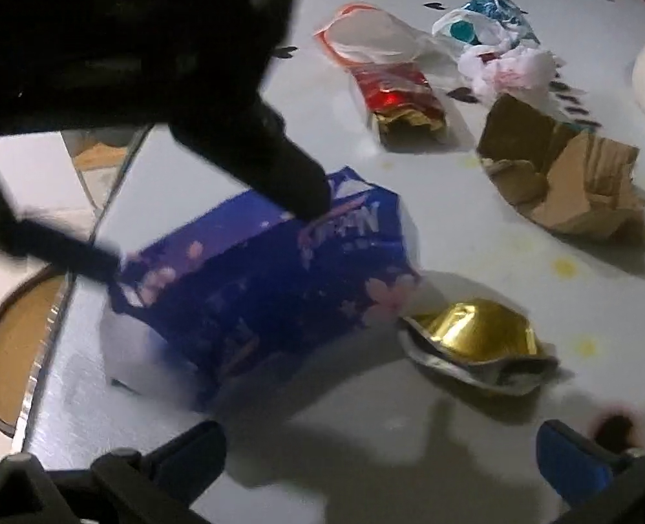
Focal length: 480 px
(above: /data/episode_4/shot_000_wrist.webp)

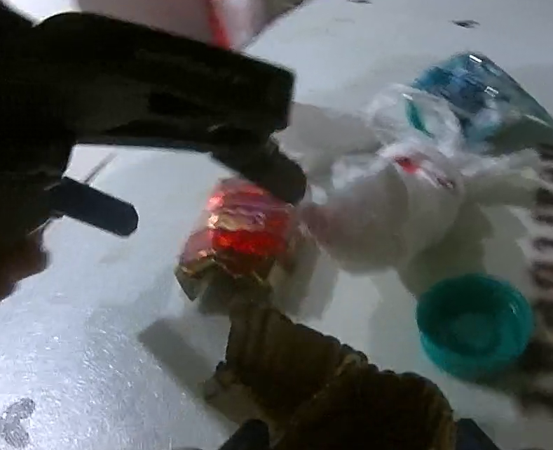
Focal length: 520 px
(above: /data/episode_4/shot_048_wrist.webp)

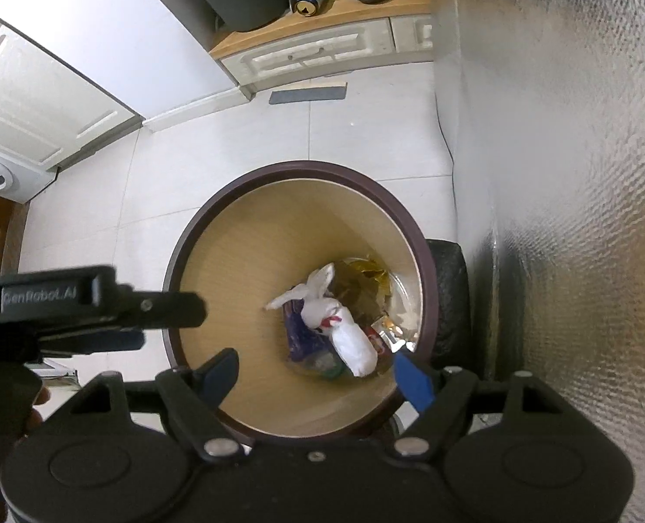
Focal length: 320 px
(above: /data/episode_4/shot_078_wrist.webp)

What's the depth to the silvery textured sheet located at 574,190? Roughly 13.2 centimetres
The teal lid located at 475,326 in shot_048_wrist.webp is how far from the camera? Roughly 21.2 centimetres
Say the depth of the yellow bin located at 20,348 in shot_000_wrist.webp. Roughly 56.5 centimetres
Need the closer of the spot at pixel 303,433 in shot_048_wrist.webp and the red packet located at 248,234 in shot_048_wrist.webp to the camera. The spot at pixel 303,433 in shot_048_wrist.webp
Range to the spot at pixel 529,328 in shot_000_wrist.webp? Roughly 20.1 centimetres
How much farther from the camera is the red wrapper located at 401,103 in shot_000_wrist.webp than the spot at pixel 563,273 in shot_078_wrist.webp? 15.3 centimetres
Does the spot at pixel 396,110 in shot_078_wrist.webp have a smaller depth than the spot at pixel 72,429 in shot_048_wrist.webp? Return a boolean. False
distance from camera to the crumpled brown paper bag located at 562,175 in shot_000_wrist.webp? Roughly 25.5 centimetres
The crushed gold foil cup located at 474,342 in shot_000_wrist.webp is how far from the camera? Roughly 19.2 centimetres
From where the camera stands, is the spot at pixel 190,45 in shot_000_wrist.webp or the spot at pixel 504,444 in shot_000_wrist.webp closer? The spot at pixel 190,45 in shot_000_wrist.webp
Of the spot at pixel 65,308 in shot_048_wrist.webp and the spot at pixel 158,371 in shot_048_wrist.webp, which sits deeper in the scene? The spot at pixel 65,308 in shot_048_wrist.webp
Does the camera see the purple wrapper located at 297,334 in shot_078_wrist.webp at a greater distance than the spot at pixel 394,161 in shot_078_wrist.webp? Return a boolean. False
